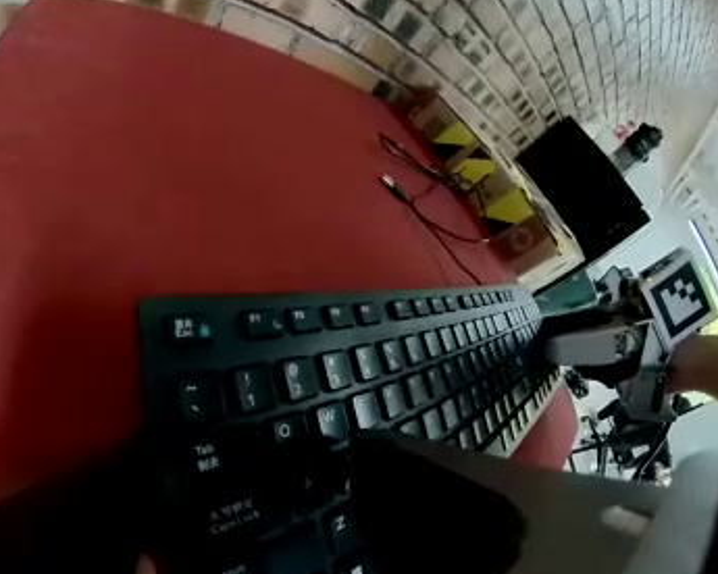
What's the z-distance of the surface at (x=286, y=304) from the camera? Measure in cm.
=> 12 centimeters.
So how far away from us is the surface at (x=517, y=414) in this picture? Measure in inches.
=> 9 inches.
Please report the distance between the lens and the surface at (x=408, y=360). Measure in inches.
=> 6 inches.
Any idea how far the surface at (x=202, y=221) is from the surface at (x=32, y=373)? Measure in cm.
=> 10 centimeters.
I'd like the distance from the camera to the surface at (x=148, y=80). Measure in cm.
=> 17 centimeters.
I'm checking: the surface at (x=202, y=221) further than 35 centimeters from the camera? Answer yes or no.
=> No.
